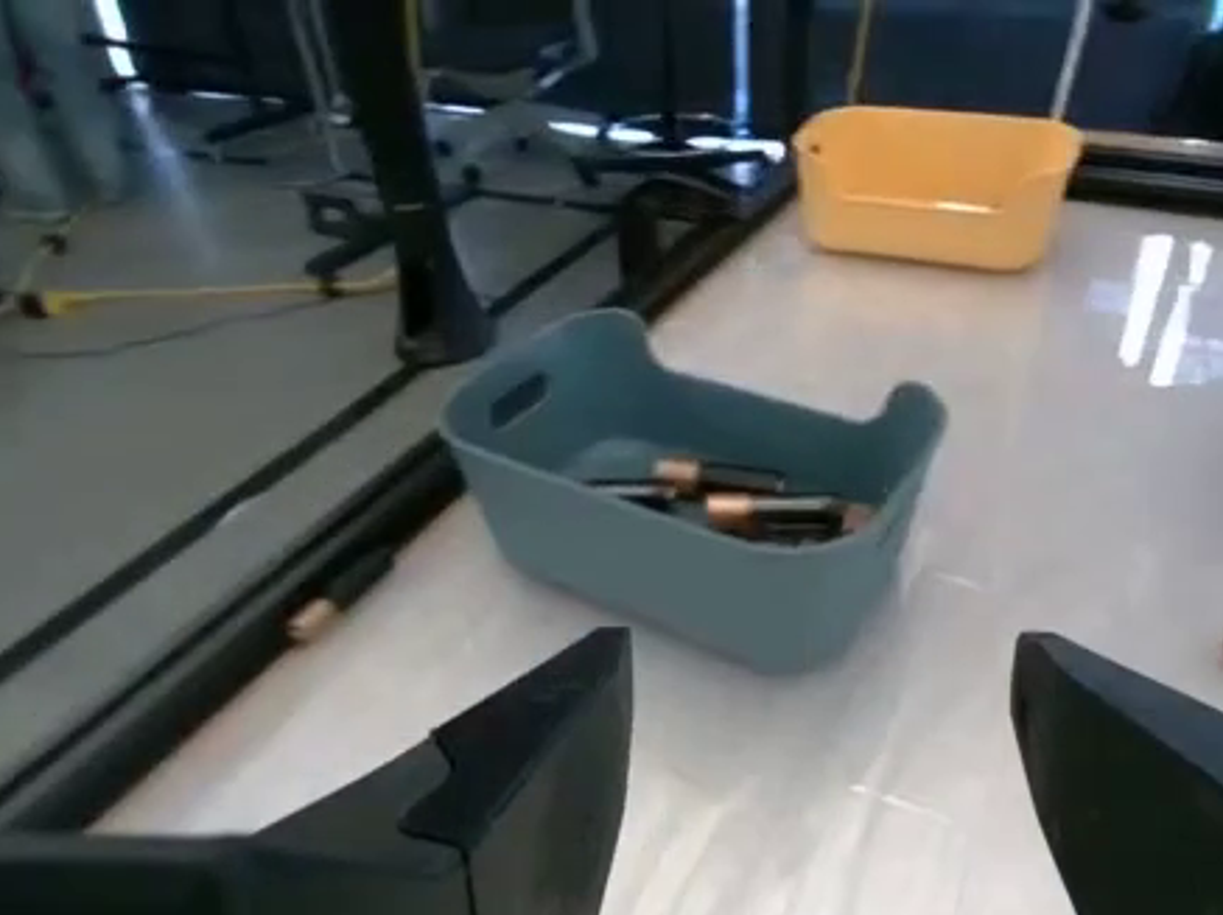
Does the orange bin located at (941, 180) come in wider than 7 centimeters?
Yes

From the camera's view, compared with the teal bin located at (569, 415), is the orange bin located at (941, 180) right or left?
Right

To land on the teal bin located at (569, 415), should the orange bin located at (941, 180) move up or down on screen?
Down

Against the orange bin located at (941, 180) as a reference, what is the depth of the teal bin located at (569, 415) relative to the camera? Answer farther or closer.
Closer

